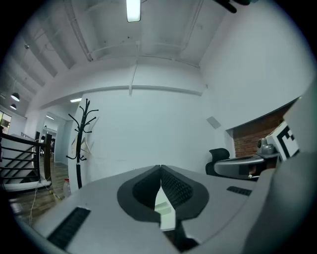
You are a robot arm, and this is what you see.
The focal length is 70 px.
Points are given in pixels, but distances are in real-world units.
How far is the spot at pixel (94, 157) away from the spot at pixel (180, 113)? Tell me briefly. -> I get 137.6 centimetres.
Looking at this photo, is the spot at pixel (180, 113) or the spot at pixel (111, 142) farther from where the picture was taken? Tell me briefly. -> The spot at pixel (180, 113) is farther.
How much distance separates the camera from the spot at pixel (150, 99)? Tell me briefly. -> I'd say 111.3 centimetres.
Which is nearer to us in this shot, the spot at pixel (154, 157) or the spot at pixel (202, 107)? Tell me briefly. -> That would be the spot at pixel (154, 157).
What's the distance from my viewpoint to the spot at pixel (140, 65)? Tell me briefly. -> I'd say 127.1 centimetres.
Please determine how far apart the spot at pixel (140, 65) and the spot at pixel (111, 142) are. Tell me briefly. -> It comes to 156.4 centimetres.
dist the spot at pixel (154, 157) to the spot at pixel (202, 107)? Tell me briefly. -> 113.5 centimetres
